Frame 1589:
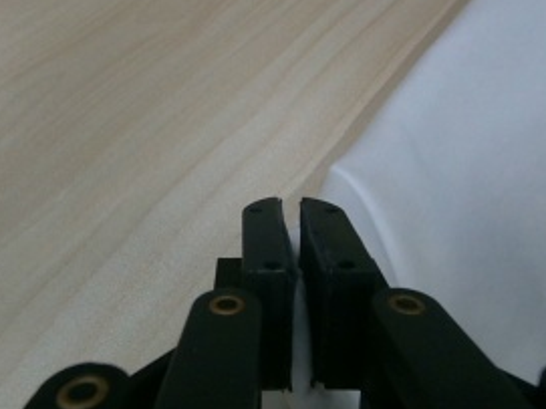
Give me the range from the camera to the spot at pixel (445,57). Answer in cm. The spot at pixel (445,57) sits about 19.2 centimetres away.
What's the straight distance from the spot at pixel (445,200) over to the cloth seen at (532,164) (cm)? Around 4.2 centimetres, point to point.
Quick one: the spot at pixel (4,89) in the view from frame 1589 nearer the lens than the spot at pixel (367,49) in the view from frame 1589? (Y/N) Y.
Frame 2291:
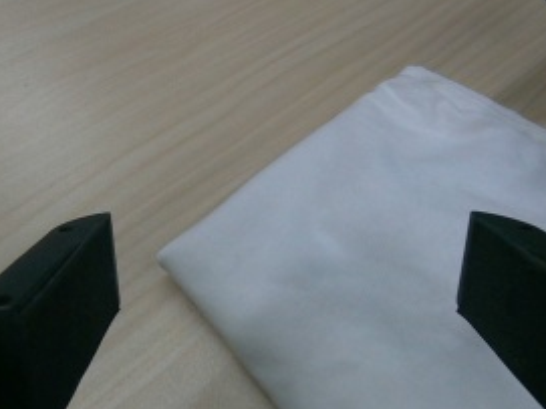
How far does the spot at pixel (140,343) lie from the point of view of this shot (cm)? About 16.0 centimetres.
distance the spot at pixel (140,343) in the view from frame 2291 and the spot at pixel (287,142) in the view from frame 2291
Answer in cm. Somewhere around 11.3 centimetres.
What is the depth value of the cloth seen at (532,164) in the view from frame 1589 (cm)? It's about 17.7 centimetres away.
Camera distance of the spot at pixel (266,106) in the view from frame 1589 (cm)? The camera is 17.4 centimetres from the spot at pixel (266,106) in the view from frame 1589.
